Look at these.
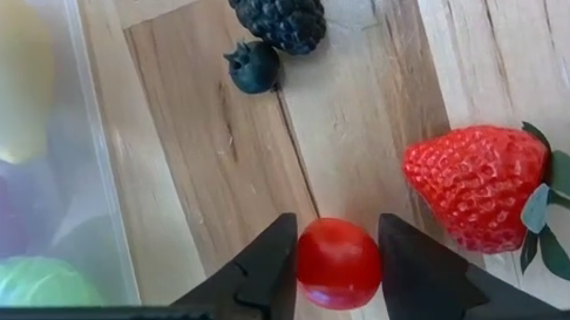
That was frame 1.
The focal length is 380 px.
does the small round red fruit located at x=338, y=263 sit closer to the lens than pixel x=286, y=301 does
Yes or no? No
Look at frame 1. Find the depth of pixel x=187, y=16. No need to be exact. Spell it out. Twelve centimetres
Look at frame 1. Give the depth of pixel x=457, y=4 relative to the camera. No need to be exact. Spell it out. Ten centimetres
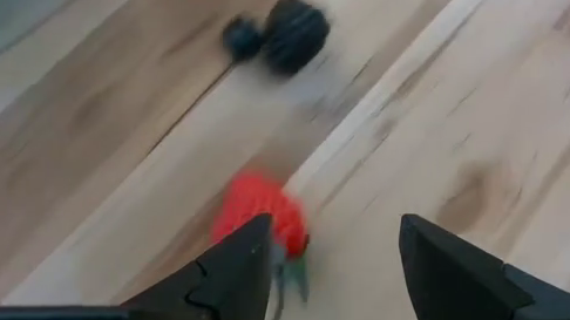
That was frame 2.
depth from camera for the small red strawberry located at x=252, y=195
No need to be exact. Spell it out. Thirteen centimetres
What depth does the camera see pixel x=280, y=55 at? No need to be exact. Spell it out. Thirteen centimetres
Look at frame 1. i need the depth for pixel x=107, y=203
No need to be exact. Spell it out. Thirteen centimetres
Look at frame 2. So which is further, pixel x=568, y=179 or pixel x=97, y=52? Pixel x=568, y=179
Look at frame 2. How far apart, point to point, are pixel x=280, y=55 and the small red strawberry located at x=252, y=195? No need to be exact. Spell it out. Five centimetres
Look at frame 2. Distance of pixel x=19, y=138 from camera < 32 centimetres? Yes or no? Yes
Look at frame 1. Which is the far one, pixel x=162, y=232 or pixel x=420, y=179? Pixel x=162, y=232
